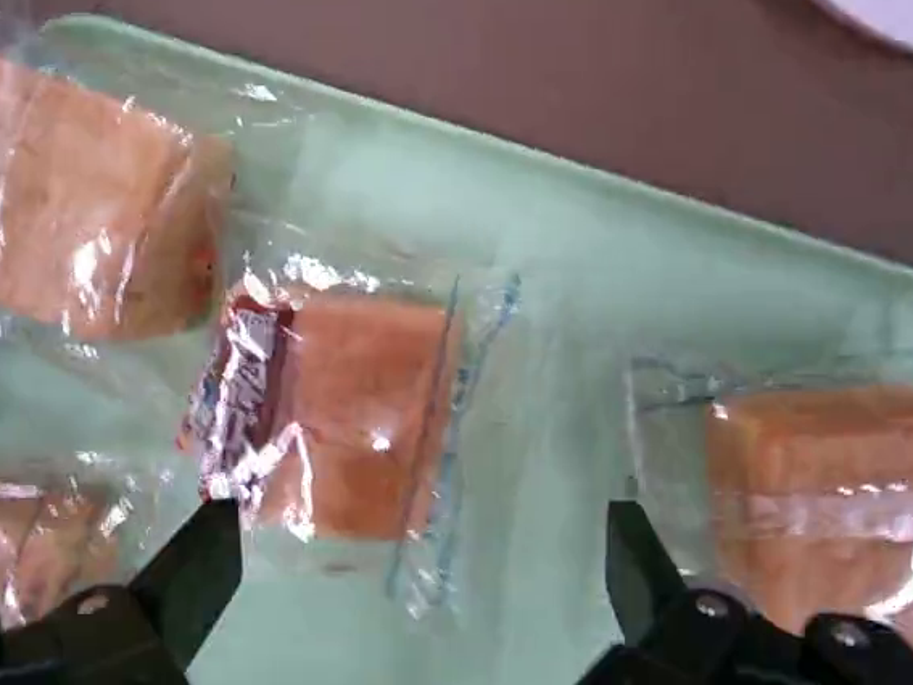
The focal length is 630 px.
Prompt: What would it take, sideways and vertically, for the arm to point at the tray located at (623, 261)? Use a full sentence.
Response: The in-plane displacement between the gripper axis and the tray amounts to 2.6 inches to the right and 2.3 inches up.

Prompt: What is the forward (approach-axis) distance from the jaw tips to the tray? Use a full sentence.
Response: The along-axis distance from the fingertips to the tray works out to 2.9 inches.

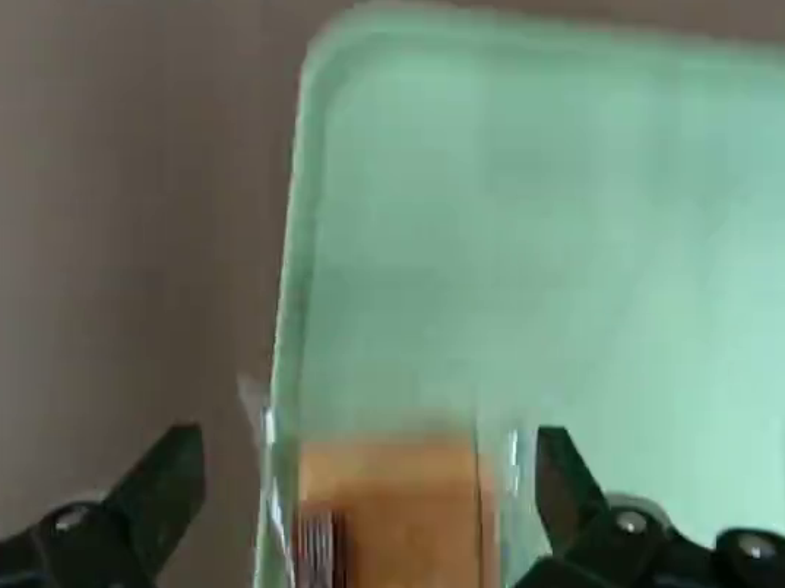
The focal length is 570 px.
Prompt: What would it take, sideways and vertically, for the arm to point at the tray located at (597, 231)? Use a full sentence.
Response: The in-plane displacement between the gripper axis and the tray amounts to 3.4 inches to the right and 1.9 inches up.

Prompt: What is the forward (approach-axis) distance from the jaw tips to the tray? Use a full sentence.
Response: The along-axis distance from the fingertips to the tray works out to 3.5 inches.

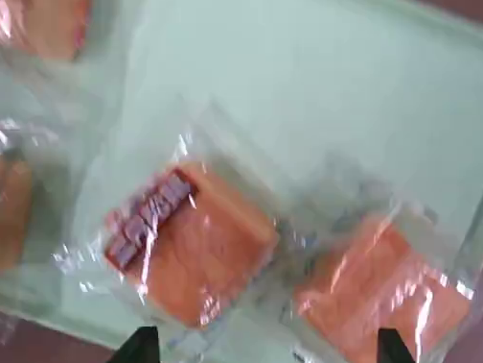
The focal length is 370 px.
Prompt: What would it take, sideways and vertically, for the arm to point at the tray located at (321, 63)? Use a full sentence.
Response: The in-plane displacement between the gripper axis and the tray located at (321, 63) amounts to 1.0 inches to the right and 5.2 inches up.

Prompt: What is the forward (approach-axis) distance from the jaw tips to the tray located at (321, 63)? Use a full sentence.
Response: The along-axis distance from the fingertips to the tray located at (321, 63) works out to 3.5 inches.

